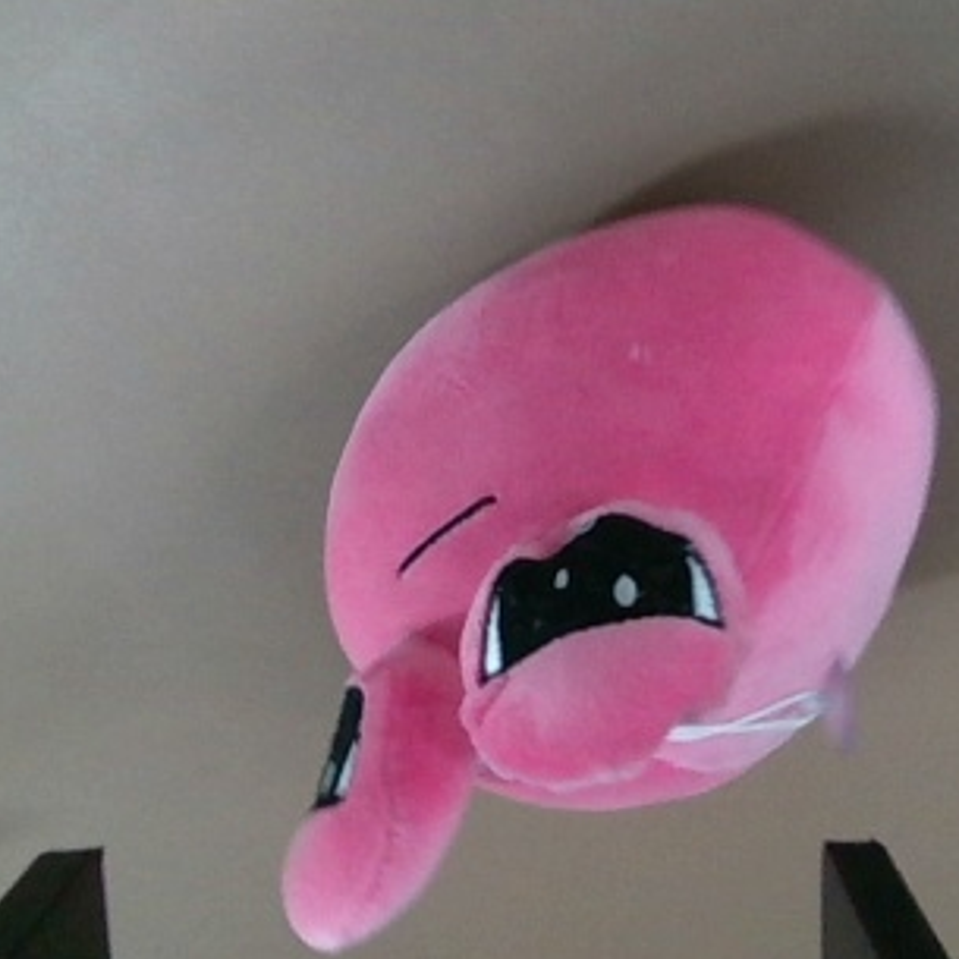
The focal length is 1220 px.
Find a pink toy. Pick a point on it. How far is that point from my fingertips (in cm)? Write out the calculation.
Where the fingertips would meet: pixel (468, 866), depth ≈ 16.4 cm
Pink toy: pixel (636, 529), depth ≈ 24.5 cm
Ahead = object depth − fingertip depth = 24.5 − 16.4 = 8.1 cm
Right of the fingertips ≈ 2.9 cm
Down from the fingertips ≈ -3.8 cm
Distance = √(ahead² + right² + down²) = √(8.1² + 2.9² + (-3.8)²) = 9.4 cm
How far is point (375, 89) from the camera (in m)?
0.37
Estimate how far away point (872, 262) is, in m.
0.36
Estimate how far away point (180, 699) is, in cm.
52.6
